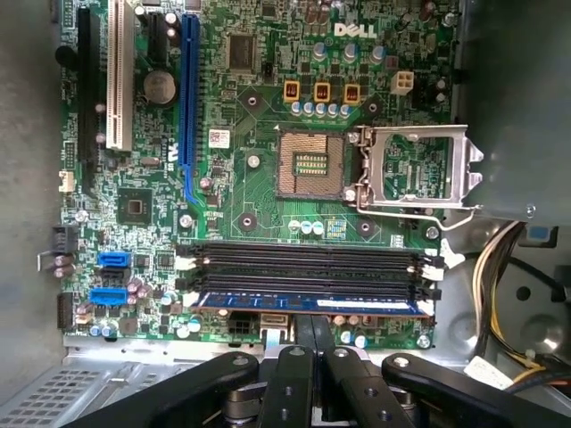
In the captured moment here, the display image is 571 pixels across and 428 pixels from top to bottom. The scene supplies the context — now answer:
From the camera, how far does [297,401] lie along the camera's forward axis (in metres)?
0.084

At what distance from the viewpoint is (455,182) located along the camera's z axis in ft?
0.659

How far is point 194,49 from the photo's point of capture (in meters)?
0.209

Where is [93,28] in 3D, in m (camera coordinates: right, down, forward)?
(-0.114, -0.112, 0.207)

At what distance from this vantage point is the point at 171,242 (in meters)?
0.226

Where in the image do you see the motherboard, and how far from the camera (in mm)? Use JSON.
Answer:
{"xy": [260, 205], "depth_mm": 225}

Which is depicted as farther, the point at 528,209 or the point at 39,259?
the point at 39,259

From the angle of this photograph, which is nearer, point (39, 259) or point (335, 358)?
point (335, 358)

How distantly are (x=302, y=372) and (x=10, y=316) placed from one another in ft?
0.593

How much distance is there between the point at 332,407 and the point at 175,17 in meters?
0.213

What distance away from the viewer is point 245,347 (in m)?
0.231

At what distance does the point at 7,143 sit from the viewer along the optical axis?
18.4 centimetres

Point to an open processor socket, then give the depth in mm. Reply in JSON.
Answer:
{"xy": [312, 164], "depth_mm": 222}

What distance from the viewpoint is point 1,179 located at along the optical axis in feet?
0.596

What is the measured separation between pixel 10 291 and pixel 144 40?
16.4 centimetres

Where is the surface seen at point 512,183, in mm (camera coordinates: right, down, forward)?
(111, -17, 171)

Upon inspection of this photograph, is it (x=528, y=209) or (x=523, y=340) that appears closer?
(x=528, y=209)

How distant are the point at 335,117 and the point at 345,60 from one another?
36 mm

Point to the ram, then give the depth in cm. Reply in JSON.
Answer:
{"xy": [312, 304], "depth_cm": 20.7}

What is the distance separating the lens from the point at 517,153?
168mm
